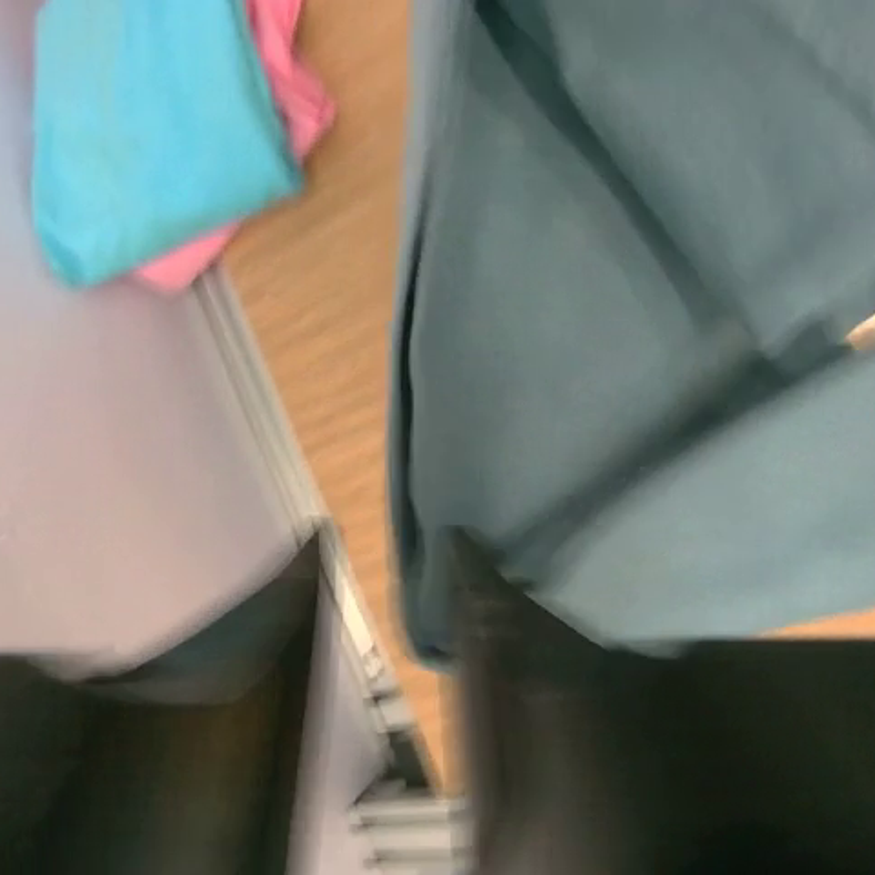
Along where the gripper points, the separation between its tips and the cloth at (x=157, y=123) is 31.9 centimeters.
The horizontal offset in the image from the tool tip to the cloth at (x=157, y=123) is 13.7 centimeters to the left.
